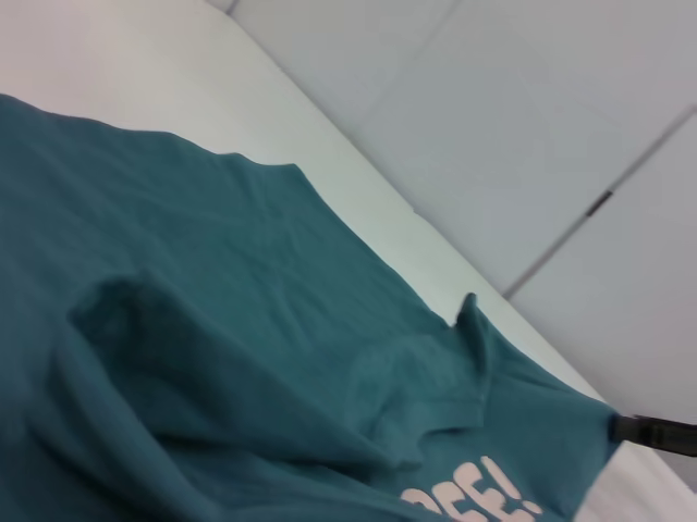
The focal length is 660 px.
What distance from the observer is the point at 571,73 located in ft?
3.158

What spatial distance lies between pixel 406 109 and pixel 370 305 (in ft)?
2.040

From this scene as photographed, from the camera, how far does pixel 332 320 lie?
0.496m

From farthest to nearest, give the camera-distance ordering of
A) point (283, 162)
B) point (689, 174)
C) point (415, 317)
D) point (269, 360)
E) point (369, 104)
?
point (369, 104), point (689, 174), point (283, 162), point (415, 317), point (269, 360)

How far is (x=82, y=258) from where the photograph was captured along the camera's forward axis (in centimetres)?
35.0

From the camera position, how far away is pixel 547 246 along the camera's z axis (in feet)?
3.160

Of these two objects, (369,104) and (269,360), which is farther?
(369,104)

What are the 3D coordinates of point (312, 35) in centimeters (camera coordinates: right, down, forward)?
(-5.4, -42.3, 122.2)

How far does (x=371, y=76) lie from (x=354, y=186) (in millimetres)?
330

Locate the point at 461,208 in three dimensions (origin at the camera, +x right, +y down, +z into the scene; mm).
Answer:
(187, -90, 1039)

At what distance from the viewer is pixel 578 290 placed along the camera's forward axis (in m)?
0.940

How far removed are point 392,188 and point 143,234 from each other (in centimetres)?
69.9

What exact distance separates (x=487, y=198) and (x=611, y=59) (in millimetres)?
254

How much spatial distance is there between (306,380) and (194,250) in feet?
0.388

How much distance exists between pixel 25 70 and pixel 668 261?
0.780 m

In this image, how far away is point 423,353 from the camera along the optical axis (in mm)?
531

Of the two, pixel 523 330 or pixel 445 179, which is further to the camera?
pixel 445 179

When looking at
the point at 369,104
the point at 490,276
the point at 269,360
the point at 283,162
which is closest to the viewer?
the point at 269,360

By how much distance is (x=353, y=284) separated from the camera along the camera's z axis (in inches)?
22.84

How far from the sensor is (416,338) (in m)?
0.548

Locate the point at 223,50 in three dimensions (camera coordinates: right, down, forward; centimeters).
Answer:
(-18.0, -33.0, 102.2)

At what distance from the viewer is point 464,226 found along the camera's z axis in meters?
1.034

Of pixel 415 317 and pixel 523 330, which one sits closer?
pixel 415 317
